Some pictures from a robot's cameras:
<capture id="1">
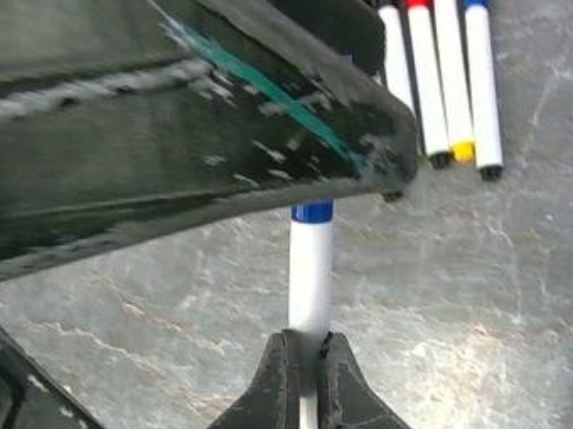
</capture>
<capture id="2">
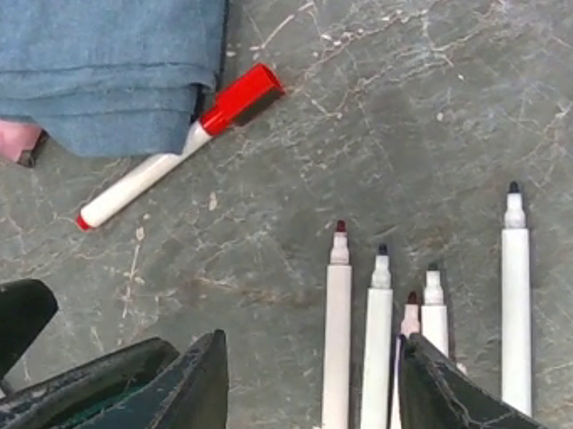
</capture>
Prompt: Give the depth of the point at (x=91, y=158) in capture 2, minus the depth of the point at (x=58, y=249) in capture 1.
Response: 192 millimetres.

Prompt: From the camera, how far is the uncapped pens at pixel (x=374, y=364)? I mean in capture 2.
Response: 234 millimetres.

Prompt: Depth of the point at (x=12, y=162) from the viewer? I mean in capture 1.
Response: 98 millimetres.

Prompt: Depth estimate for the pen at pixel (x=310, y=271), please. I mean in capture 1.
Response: 137 millimetres.

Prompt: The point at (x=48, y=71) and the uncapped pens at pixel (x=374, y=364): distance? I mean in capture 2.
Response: 166 millimetres.

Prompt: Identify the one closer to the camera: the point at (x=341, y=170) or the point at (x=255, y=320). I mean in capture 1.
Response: The point at (x=341, y=170).

